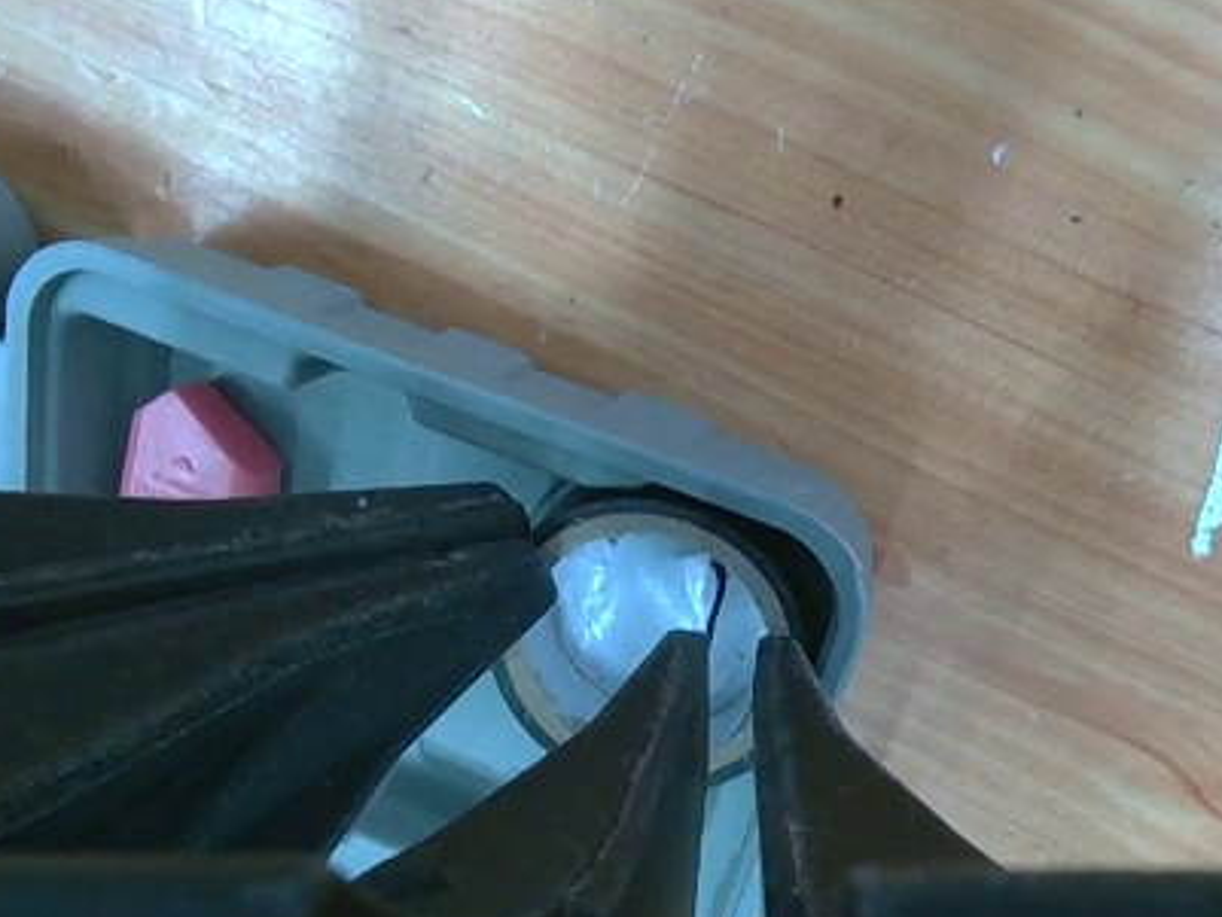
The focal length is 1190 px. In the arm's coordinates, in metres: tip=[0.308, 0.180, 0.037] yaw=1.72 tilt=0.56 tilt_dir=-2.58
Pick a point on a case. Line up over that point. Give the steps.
Case: at (19, 351)
Spot straight below the gripper: (742, 645)
Error right in the image ≈ -0.100 m
Error up in the image ≈ 0.034 m
Image right, in the arm's axes = (cos(yaw), sin(yaw)) = (cos(1.72), sin(1.72)) = (-0.149, 0.989)
Image up, in the arm's axes = (-sin(yaw), cos(yaw)) = (-0.989, -0.149)
Move = error right · image right + error up · image up = -0.100 · (-0.149, 0.989) + 0.034 · (-0.989, -0.149) = (-0.019, -0.104) m
New position = tip + move = (0.308, 0.180) + (-0.019, -0.104) = (0.289, 0.076) m
Distance to move = √((-0.019)² + (-0.104)²) = 0.106 m
Lined up already (within 0.02 m)? 0.106 ≥ 0.02, so no
